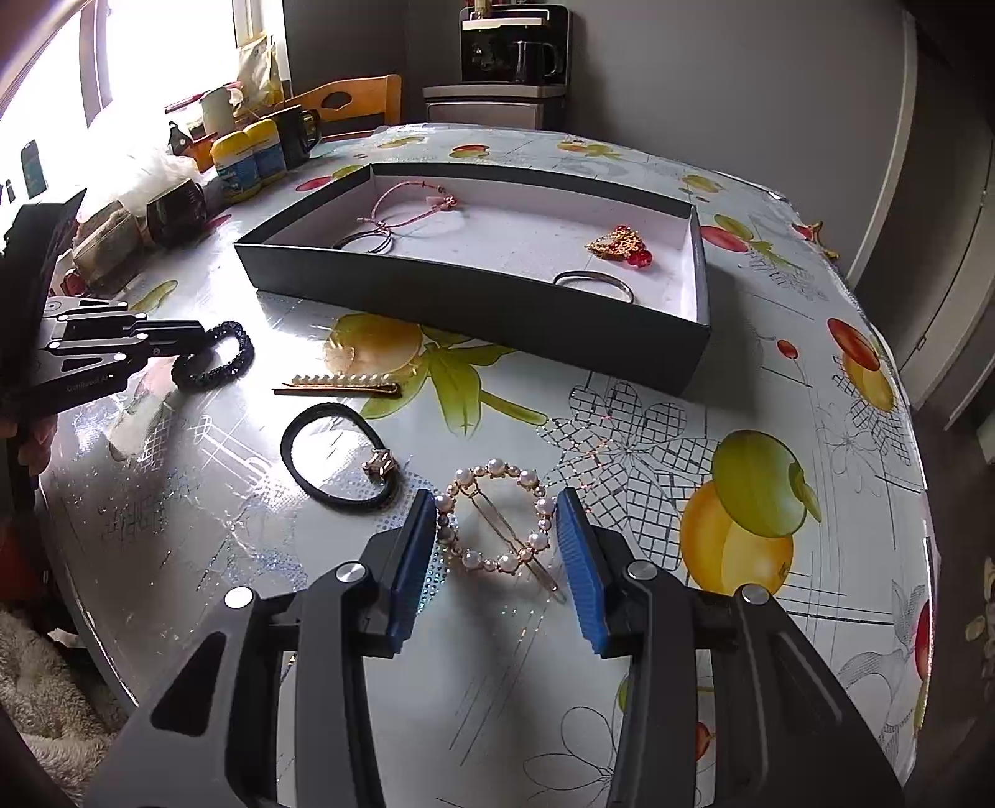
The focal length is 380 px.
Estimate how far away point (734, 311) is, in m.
0.211
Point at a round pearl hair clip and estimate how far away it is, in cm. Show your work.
Position in the image: (464, 483)
Edges: (488, 572), (499, 458)
Size in the image = √((499 - 488)² + (572 - 458)²) = 115 px
True size ≈ 3.9 cm
Depth = focal length × true size / size in the image = 380 × 3.9 / 115 = 12.9 cm
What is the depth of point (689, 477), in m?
0.139
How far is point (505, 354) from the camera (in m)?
0.184
